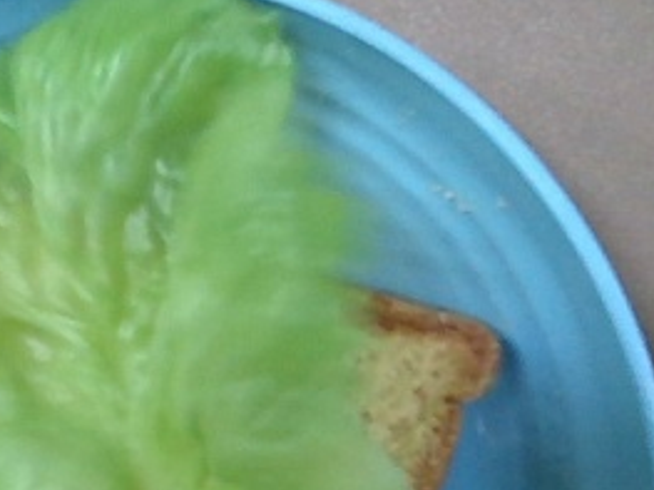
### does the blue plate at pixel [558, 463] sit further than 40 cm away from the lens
no

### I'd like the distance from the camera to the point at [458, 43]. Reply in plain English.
18.3 cm, roughly.

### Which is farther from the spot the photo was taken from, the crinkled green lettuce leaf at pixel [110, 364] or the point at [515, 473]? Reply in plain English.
That's the point at [515, 473].

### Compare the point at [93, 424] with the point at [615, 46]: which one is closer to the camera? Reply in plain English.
The point at [93, 424] is closer.

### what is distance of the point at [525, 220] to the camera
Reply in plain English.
Its depth is about 16.0 cm.

